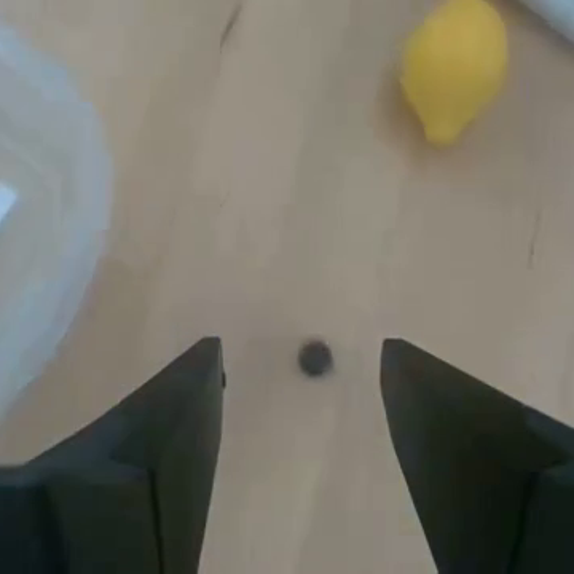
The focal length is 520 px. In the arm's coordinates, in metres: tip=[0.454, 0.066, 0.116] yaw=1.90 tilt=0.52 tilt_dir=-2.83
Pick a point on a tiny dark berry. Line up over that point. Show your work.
Tiny dark berry: at (316, 359)
Spot straight below the gripper: (263, 373)
Gap right in the image ≈ 0.023 m
Gap up in the image ≈ 0.006 m
Image right, in the arm's axes = (cos(yaw), sin(yaw)) = (cos(1.90), sin(1.90)) = (-0.323, 0.946)
Image up, in the arm's axes = (-sin(yaw), cos(yaw)) = (-0.946, -0.323)
Move = gap right × image right + gap up × image up = 0.023 × (-0.323, 0.946) + 0.006 × (-0.946, -0.323) = (-0.013, 0.020) m
New position = tip + move = (0.454, 0.066) + (-0.013, 0.020) = (0.441, 0.086) m
Length of the move = √((-0.013)² + 0.020²) = 0.024 m
Lined up to begin with (within 0.02 m)? 0.024 ≥ 0.02, so no
